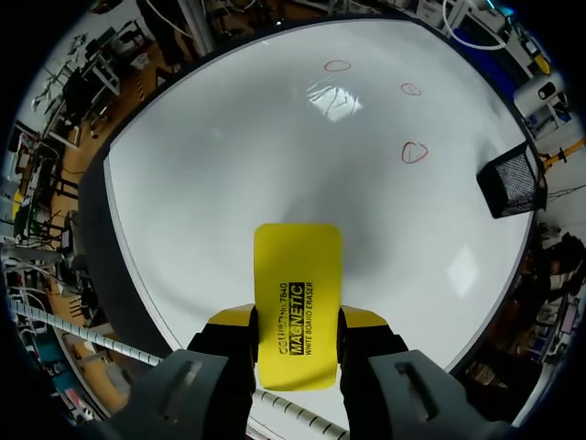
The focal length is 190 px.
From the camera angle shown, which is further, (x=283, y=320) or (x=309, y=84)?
(x=309, y=84)

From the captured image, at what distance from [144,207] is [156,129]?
11.4 centimetres

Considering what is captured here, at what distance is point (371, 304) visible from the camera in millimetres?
160

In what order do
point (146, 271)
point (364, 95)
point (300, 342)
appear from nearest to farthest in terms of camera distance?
point (300, 342) → point (146, 271) → point (364, 95)

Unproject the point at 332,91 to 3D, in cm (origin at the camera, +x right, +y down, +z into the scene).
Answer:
(4.2, -16.1, 19.2)

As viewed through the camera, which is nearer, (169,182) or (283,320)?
(283,320)

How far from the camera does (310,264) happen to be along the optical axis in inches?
3.71

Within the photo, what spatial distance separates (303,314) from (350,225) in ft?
0.336

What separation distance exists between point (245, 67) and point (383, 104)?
0.197 meters

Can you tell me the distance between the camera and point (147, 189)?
0.585 feet

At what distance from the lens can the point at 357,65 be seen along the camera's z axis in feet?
0.658

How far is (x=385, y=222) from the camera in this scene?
170 millimetres

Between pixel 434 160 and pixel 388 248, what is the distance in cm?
12.5

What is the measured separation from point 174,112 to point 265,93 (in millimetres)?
132

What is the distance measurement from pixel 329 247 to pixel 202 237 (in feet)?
0.426

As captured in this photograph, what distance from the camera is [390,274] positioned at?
0.535ft

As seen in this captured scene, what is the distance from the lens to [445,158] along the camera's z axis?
0.179 metres

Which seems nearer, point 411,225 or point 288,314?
point 288,314

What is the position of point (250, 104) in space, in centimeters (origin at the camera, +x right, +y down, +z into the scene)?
(-5.6, -13.9, 19.0)

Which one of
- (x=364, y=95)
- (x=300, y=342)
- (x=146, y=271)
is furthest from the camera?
(x=364, y=95)

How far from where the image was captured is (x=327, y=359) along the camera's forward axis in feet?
0.278

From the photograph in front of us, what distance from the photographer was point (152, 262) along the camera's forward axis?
16.7cm

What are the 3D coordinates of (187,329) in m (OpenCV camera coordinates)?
(-0.117, 0.111, 0.157)
